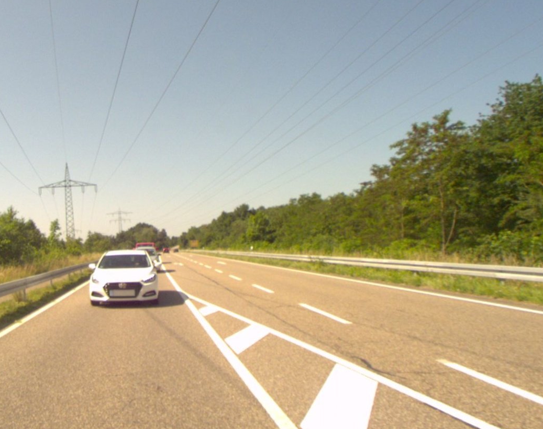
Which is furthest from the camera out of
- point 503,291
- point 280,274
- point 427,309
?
point 280,274

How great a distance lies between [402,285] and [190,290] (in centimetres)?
698

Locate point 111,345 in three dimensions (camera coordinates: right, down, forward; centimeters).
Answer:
(-269, 223, 762)

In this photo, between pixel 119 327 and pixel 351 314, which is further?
pixel 351 314

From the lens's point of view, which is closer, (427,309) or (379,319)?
(379,319)

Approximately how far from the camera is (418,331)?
9473mm

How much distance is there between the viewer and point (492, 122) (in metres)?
35.4

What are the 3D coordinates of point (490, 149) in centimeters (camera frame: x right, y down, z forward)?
(1138, -345, 3202)

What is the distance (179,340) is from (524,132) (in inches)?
1152

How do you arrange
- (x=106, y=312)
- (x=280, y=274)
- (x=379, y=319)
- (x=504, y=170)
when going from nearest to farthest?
1. (x=379, y=319)
2. (x=106, y=312)
3. (x=280, y=274)
4. (x=504, y=170)

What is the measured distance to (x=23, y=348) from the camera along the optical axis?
7.08m

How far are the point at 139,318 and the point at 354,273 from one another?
40.9 feet

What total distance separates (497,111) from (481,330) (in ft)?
99.9

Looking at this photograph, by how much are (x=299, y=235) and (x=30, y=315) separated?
42.2 meters

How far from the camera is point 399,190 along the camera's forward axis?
39291 millimetres

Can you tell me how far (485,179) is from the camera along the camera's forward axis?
33.1 m

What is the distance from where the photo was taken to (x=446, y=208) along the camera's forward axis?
3250 cm

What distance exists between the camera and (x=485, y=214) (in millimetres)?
35908

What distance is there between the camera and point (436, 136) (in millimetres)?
30869

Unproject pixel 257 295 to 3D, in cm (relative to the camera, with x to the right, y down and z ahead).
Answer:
(-57, 260, 1562)

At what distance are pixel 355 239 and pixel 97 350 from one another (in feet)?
108

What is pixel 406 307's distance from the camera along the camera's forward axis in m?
12.8

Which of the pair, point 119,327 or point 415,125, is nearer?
point 119,327
